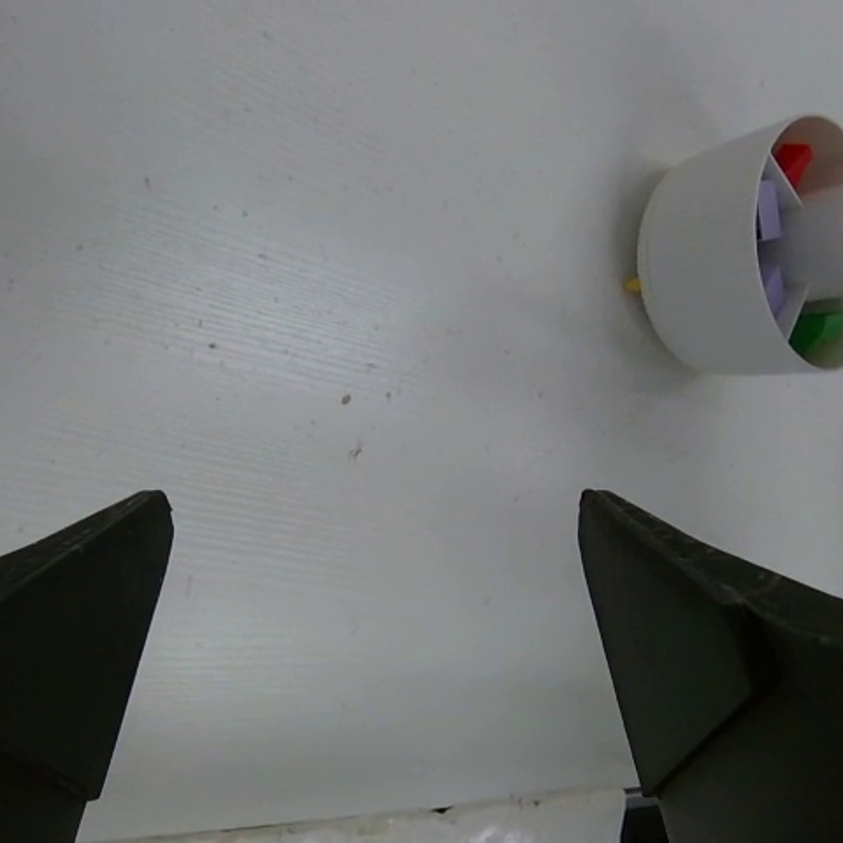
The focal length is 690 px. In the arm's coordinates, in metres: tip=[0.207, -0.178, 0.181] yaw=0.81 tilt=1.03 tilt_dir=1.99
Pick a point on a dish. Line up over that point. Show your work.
Dish: at (699, 246)
Spot straight below the gripper: (171, 478)
Offset right in the image ≈ 0.271 m
Offset up in the image ≈ 0.124 m
Image right, in the arm's axes = (cos(yaw), sin(yaw)) = (cos(0.81), sin(0.81)) = (0.689, 0.724)
Image up, in the arm's axes = (-sin(yaw), cos(yaw)) = (-0.724, 0.689)
Move = offset right · image right + offset up · image up = 0.271 · (0.689, 0.724) + 0.124 · (-0.724, 0.689) = (0.097, 0.282) m
Goal = tip + move = (0.207, -0.178) + (0.097, 0.282) = (0.304, 0.104) m
Distance to move = √(0.097² + 0.282²) = 0.298 m
Already lined up (within 0.02 m)? 0.298 ≥ 0.02, so no
